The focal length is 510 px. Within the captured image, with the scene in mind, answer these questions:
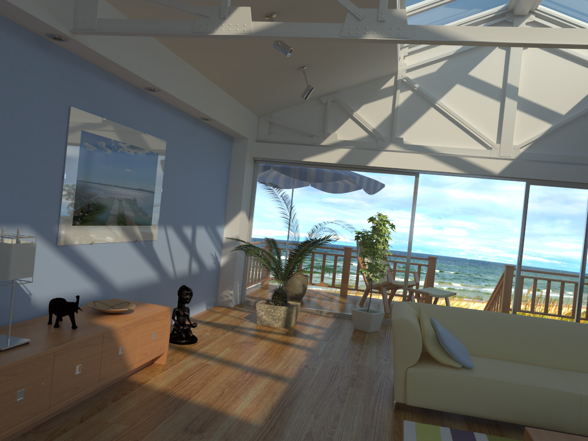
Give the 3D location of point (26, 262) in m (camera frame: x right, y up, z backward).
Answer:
(-1.38, -0.22, -2.62)

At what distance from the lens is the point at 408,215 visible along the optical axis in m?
6.57

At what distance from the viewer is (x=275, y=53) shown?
4.94 meters

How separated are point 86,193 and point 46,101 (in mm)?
735

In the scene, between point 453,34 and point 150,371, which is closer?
point 453,34

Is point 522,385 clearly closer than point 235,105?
Yes

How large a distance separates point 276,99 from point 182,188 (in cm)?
187

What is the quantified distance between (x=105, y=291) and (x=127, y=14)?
2102 mm

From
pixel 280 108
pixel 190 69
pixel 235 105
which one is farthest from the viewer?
pixel 280 108

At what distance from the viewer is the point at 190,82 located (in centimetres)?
474

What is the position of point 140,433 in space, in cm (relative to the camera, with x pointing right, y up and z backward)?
(-84, -117, -279)

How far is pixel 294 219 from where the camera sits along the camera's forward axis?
22.6ft

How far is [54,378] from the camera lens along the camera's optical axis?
8.83ft

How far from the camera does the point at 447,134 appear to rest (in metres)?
6.46

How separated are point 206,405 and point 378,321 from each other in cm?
313

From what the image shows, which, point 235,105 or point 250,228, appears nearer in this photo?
point 235,105

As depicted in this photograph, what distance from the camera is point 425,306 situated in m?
4.19

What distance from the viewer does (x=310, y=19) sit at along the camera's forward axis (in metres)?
4.41

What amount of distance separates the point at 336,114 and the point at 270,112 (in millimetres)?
891

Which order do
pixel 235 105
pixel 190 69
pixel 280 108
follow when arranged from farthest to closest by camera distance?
pixel 280 108 → pixel 235 105 → pixel 190 69

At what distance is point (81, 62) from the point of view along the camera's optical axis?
137 inches

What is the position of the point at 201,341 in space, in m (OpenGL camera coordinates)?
(-0.87, -1.14, -4.79)

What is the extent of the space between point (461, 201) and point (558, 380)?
9.73 meters
